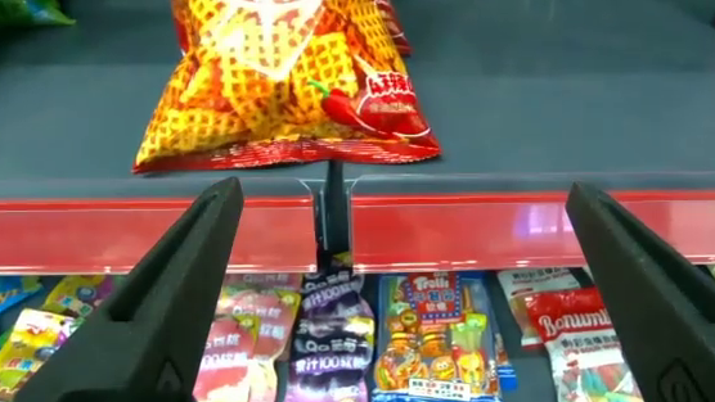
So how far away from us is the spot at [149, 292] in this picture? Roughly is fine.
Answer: around 3 inches
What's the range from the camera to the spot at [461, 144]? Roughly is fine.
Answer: around 9 inches
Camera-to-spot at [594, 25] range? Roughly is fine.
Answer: around 14 inches
